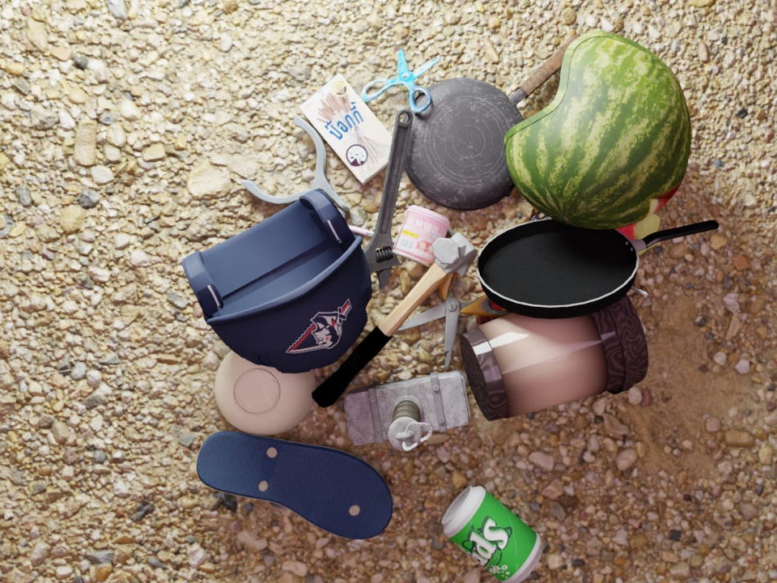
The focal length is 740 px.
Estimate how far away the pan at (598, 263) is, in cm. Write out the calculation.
Edges: (480, 282), (717, 222)
True span across the line of sight ≈ 34.8 cm
Span in pixels = sqrt((717 - 480)^2 + (282 - 222)^2) = 244 px
Depth = focal length * true span / span in pixels = 740 * 34.8 / 244 = 105.5 cm
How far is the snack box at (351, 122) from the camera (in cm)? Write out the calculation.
Edges: (318, 90), (384, 168)
True span across the line of sight ≈ 15.4 cm
Span in pixels = sqrt((384 - 318)^2 + (168 - 90)^2) = 102 px
Depth = focal length * true span / span in pixels = 740 * 15.4 / 102 = 111.7 cm
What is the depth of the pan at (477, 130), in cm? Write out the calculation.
Edges: (569, 41), (425, 197)
True span across the line of sight ≈ 32.2 cm
Span in pixels = sqrt((569 - 425)^2 + (197 - 41)^2) = 212 px
Depth = focal length * true span / span in pixels = 740 * 32.2 / 212 = 112.4 cm
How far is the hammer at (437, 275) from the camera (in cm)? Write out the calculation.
Edges: (465, 237), (326, 406)
True span across the line of sight ≈ 31.7 cm
Span in pixels = sqrt((465 - 326)^2 + (406 - 237)^2) = 219 px
Depth = focal length * true span / span in pixels = 740 * 31.7 / 219 = 107.1 cm
